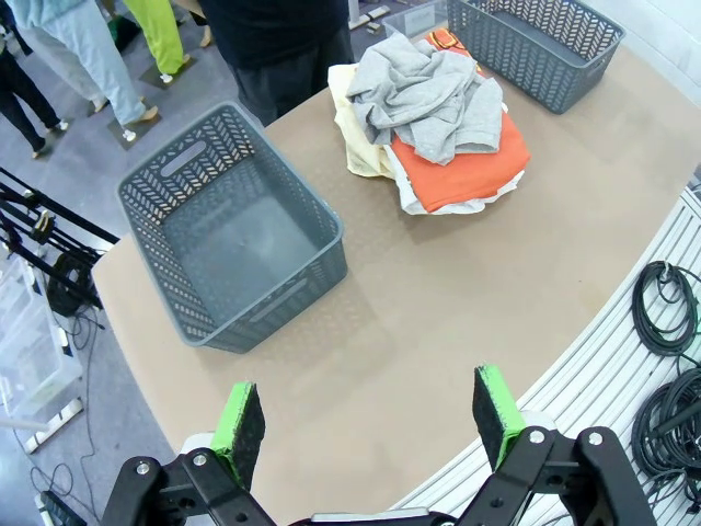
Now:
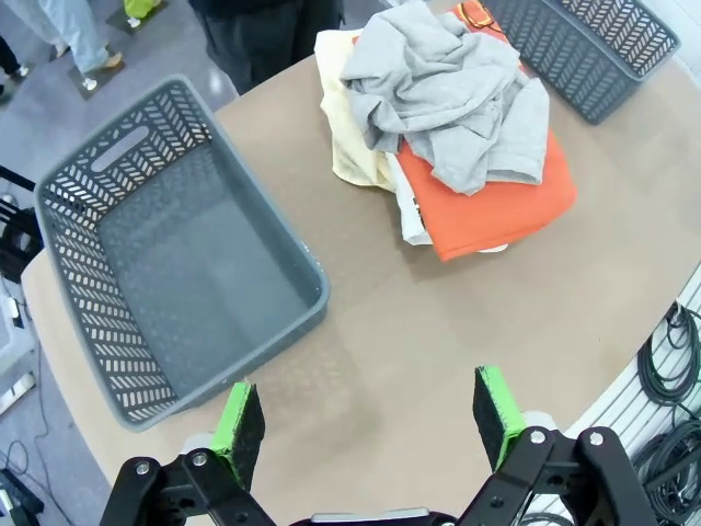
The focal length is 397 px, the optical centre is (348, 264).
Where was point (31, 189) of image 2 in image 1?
[83, 225]
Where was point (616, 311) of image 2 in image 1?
[591, 257]
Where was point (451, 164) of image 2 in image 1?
[427, 143]
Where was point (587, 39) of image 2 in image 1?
[536, 44]
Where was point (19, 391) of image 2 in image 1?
[66, 415]
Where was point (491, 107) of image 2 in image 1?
[454, 101]
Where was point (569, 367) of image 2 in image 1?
[553, 304]
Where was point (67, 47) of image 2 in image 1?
[106, 102]
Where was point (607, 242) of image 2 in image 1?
[576, 203]
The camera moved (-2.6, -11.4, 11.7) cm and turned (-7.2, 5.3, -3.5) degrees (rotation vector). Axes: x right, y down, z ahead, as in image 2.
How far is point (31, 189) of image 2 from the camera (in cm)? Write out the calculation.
Same point in image 1: (83, 225)
Lens distortion: too large to triangulate
Depth: about 106.7 cm
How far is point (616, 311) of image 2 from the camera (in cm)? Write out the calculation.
Same point in image 1: (591, 257)
Lens distortion: too large to triangulate
Depth: about 41.5 cm
